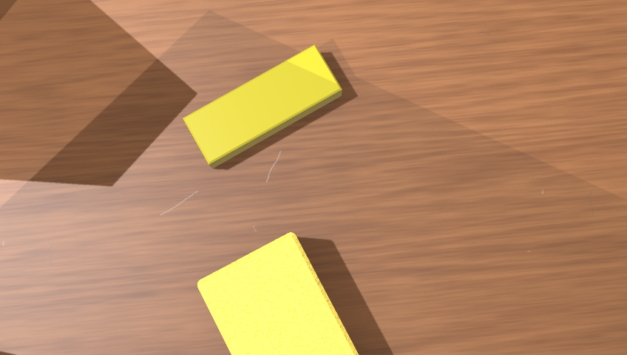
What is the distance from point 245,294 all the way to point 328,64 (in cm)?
14.1

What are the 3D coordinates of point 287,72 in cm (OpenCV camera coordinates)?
(-1.5, -5.8, 39.9)

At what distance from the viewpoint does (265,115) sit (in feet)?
1.30

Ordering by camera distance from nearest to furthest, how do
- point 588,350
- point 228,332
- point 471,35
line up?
1. point 228,332
2. point 588,350
3. point 471,35

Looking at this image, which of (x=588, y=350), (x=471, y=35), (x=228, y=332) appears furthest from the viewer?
(x=471, y=35)

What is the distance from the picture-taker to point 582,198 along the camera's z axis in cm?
40.4

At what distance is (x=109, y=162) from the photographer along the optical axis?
409 mm

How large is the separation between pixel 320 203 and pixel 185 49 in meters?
0.12

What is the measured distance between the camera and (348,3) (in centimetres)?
42.2

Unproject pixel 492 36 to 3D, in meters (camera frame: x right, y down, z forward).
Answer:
(0.104, -0.082, 0.418)

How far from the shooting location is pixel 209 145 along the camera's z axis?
1.291ft

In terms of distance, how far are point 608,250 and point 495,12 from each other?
5.88 inches

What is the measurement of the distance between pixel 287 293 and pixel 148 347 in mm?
89

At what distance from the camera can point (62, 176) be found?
1.337ft

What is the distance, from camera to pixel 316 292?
36.4cm

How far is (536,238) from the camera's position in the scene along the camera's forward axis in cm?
40.1

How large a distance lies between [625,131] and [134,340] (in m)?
0.30

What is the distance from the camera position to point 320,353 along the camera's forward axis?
0.36 m

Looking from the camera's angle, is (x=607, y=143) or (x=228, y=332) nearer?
(x=228, y=332)

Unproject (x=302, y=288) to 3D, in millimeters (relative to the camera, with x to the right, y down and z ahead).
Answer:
(-6, 56, 364)

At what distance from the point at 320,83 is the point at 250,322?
0.14 metres

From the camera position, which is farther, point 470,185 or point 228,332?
point 470,185
